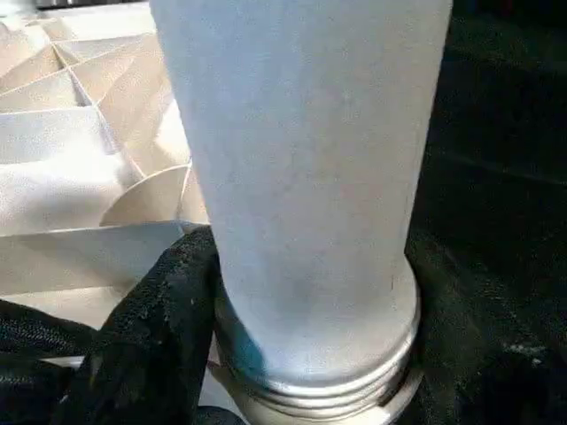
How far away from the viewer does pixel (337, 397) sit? Approximately 75 millimetres
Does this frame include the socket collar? Yes
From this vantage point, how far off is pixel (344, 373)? Approximately 74 millimetres
